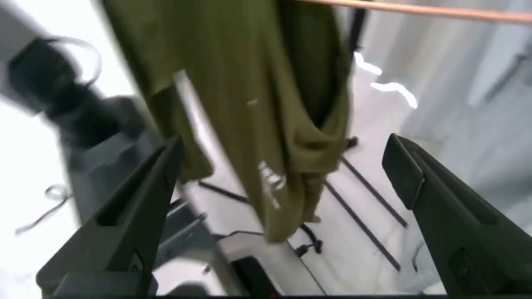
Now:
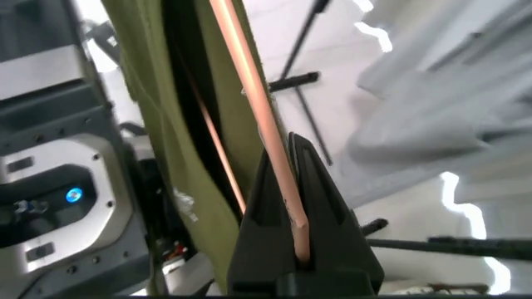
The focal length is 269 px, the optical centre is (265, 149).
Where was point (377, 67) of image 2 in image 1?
[417, 115]
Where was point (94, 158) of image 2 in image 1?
[205, 271]
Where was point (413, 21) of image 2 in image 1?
[428, 66]
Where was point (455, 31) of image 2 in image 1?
[491, 60]
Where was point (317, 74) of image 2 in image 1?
[355, 139]
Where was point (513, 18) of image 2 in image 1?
out of view
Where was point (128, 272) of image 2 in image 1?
out of view
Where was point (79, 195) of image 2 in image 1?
out of view
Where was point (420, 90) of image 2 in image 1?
[483, 122]
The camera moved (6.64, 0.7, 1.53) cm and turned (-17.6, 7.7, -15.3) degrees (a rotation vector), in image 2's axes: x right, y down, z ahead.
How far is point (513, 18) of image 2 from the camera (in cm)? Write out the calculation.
Match in image 1: out of view, so can't triangulate
Depth ≈ 36.0 cm
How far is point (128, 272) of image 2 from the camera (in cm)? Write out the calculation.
Match in image 1: out of view, so can't triangulate
Depth ≈ 29.9 cm
